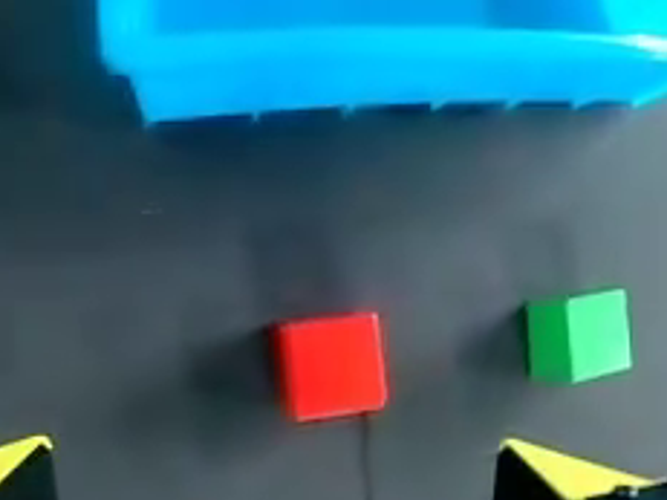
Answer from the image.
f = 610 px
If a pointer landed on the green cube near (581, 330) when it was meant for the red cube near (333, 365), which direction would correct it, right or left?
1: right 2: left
2
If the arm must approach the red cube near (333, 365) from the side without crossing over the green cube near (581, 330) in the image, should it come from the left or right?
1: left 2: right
1
